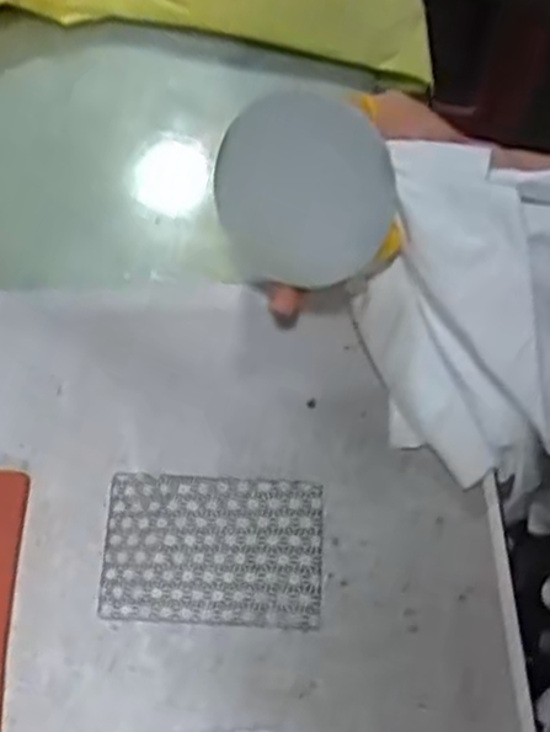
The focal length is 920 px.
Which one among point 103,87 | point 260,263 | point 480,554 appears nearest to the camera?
point 480,554

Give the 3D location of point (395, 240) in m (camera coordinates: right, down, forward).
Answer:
(0.049, -0.051, 0.389)

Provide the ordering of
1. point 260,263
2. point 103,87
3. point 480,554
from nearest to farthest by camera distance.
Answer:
point 480,554, point 260,263, point 103,87

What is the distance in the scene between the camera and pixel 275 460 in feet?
1.280

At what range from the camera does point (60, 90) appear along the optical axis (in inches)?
19.87

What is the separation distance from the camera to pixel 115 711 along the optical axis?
0.334 metres

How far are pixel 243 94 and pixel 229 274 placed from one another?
0.137 metres

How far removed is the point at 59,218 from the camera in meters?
0.477

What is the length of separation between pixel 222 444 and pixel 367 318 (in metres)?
0.086

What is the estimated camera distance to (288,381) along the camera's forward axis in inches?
16.05

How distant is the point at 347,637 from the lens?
0.352 m

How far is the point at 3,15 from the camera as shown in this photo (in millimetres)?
525

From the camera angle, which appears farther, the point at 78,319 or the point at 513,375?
the point at 78,319

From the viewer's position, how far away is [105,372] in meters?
0.408

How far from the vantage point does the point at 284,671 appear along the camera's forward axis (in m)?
0.344

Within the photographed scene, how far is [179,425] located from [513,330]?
0.468 ft

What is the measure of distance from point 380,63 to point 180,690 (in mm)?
338

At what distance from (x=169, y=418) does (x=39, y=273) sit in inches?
4.86

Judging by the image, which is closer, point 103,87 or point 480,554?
point 480,554

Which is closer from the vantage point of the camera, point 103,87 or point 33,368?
point 33,368

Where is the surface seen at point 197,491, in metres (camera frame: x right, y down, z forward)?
(-0.032, 0.052, 0.381)

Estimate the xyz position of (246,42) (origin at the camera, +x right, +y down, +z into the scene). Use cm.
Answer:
(-1.6, -17.0, 51.5)

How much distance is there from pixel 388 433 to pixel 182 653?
0.129 m
